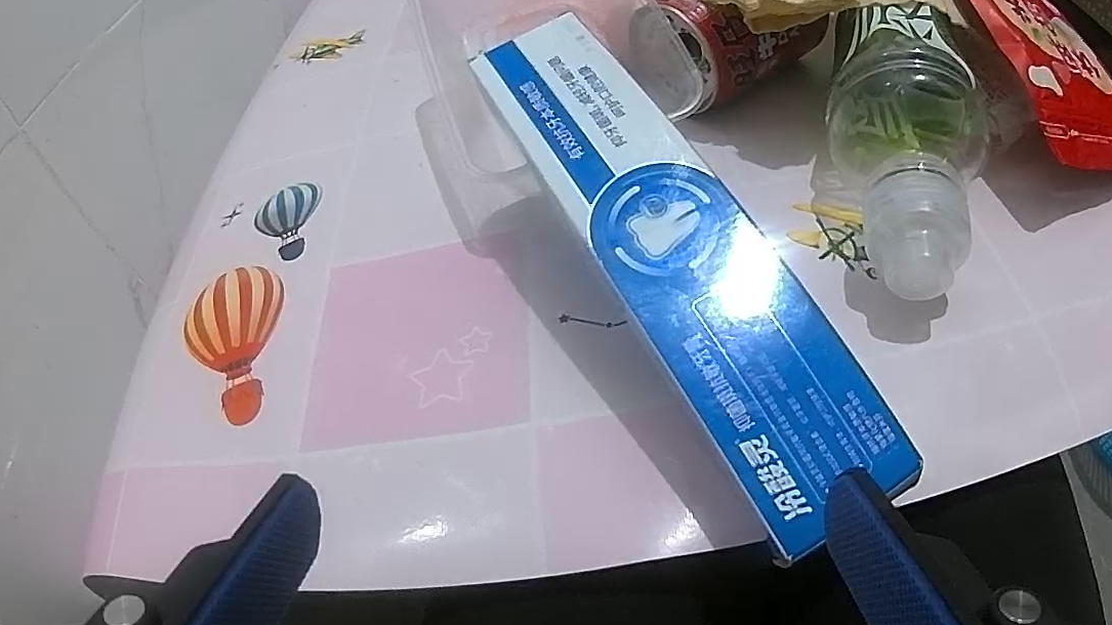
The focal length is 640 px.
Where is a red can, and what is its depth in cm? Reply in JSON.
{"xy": [713, 49], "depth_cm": 28.5}
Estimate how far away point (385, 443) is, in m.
0.231
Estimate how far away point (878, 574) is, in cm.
8.5
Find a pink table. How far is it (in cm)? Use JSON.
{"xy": [406, 372], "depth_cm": 25.0}
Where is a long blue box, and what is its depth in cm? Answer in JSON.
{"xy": [675, 257], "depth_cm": 21.3}
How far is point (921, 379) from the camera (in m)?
0.206
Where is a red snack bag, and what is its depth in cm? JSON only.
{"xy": [1025, 42], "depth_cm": 23.7}
